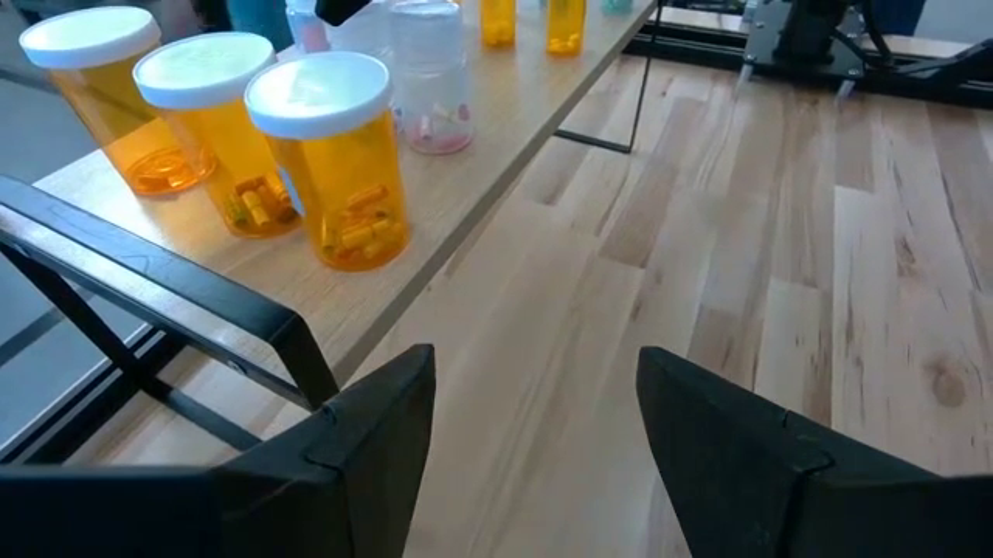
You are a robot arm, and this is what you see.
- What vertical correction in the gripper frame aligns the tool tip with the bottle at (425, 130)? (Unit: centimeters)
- The gripper's vertical error to the bottle at (425, 130), expressed in its own frame, is 4.2 centimeters up.
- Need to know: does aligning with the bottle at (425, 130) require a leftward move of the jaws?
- Yep.
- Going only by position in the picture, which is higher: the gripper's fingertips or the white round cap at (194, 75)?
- In the picture, the white round cap at (194, 75) appears higher than the gripper's fingertips.
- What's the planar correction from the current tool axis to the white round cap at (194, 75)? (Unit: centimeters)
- Move the gripper 10.9 centimeters left and 6.4 centimeters up.
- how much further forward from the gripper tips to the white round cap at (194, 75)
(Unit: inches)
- Approx. 3.0 inches.
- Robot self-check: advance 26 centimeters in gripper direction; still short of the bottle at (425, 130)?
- Nope.
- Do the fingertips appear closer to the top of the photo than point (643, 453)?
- Yep.
